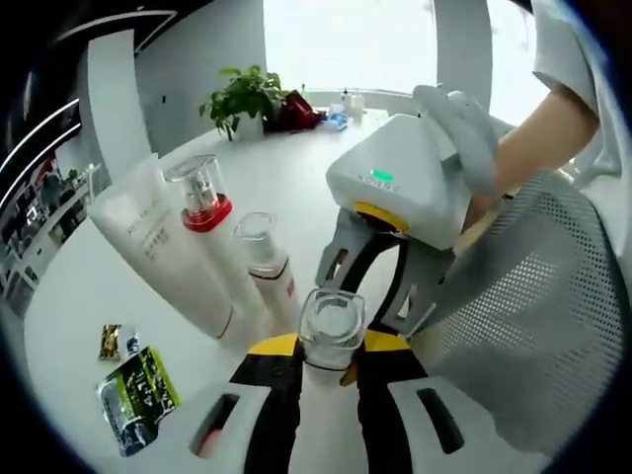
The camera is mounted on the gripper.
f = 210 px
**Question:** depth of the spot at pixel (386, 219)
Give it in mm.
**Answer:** 83 millimetres

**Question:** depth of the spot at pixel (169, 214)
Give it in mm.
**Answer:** 111 millimetres

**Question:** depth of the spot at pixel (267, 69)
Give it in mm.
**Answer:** 1711 millimetres

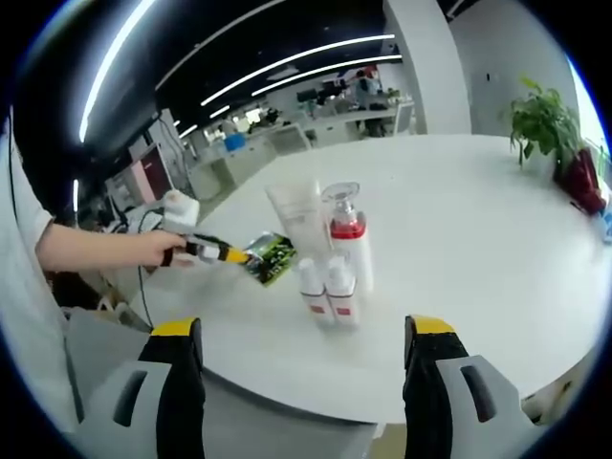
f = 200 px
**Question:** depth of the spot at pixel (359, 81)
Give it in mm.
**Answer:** 3200 millimetres

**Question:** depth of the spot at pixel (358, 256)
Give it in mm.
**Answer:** 220 millimetres

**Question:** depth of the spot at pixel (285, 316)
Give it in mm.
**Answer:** 291 millimetres

